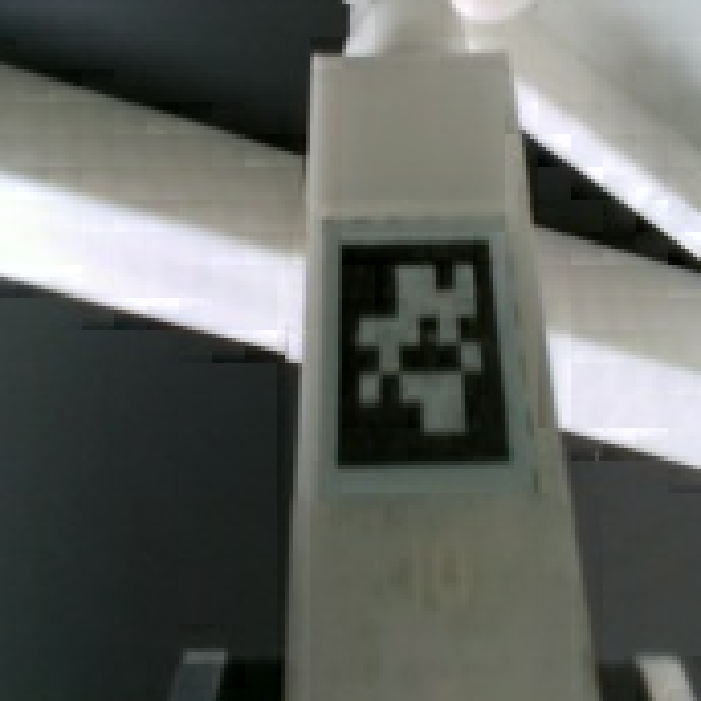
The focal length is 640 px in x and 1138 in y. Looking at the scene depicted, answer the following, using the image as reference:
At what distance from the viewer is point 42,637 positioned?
300 millimetres

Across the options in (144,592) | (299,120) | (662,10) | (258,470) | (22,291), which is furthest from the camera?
(144,592)

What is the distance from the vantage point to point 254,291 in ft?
0.590

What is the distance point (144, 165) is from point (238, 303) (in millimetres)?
34

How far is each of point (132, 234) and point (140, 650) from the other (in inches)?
6.27

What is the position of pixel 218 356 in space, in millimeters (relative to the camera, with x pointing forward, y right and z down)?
(231, -47, 1)

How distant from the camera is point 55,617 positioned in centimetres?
29.4

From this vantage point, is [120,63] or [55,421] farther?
[55,421]

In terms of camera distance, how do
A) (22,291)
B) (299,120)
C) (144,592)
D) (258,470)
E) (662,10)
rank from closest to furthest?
1. (662,10)
2. (299,120)
3. (22,291)
4. (258,470)
5. (144,592)

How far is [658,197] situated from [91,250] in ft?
0.493

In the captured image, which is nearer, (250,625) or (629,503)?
(629,503)

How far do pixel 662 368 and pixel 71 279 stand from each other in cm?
16.6

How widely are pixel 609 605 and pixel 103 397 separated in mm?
207

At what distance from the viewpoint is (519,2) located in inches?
5.73

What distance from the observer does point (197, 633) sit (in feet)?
0.957

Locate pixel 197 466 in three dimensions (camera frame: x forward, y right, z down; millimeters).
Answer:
(252, -59, 25)

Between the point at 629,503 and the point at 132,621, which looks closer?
the point at 629,503

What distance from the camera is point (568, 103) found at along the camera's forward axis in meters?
0.159

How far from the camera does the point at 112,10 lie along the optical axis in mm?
185

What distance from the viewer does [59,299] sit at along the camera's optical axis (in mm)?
226

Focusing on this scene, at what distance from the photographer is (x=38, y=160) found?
0.176 metres

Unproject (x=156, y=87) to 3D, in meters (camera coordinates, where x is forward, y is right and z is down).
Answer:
(0.193, -0.057, -0.043)

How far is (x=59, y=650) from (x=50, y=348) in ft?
0.349
